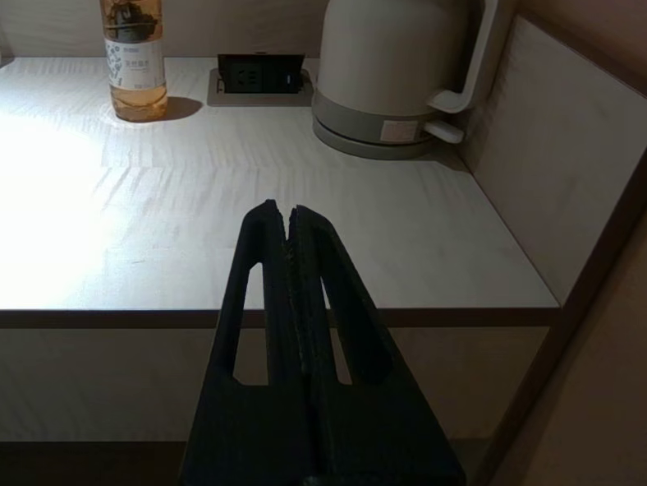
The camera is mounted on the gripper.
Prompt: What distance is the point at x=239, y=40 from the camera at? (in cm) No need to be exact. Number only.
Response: 77

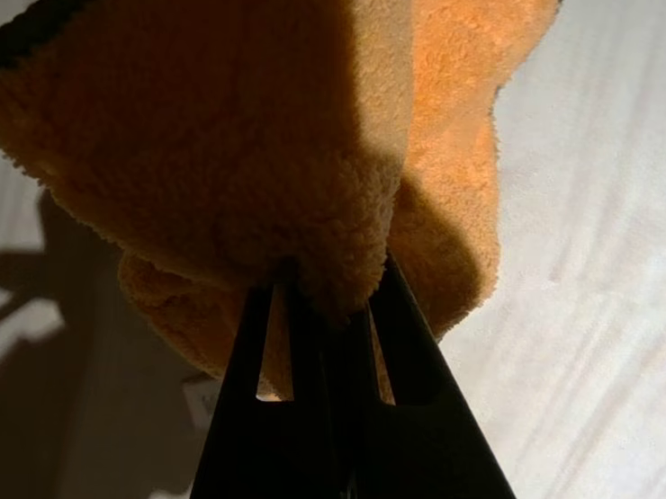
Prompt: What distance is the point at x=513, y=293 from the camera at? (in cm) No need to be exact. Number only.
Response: 26

